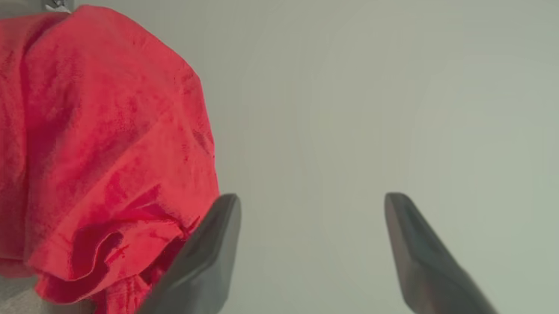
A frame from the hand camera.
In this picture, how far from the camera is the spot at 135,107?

22 cm

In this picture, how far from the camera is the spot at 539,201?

70 cm

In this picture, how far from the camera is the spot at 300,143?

74 cm

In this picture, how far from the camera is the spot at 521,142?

69 cm

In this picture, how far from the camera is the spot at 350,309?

80 cm

